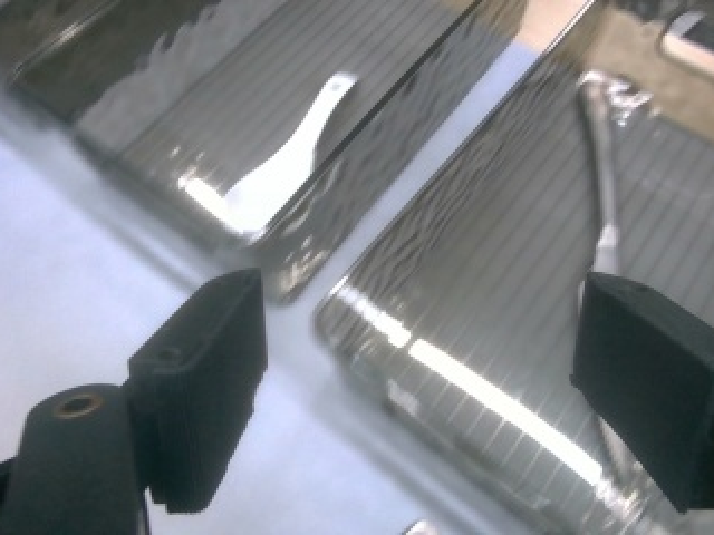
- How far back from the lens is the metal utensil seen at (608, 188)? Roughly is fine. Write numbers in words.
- twenty-seven centimetres
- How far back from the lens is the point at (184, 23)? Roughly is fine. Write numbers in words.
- twenty-nine centimetres
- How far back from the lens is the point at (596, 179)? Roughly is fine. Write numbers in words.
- twenty-eight centimetres
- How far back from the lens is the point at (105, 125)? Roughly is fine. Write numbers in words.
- twenty-eight centimetres
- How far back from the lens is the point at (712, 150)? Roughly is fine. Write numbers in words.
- twenty-eight centimetres
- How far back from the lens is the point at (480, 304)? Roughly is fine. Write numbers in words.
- twenty-five centimetres
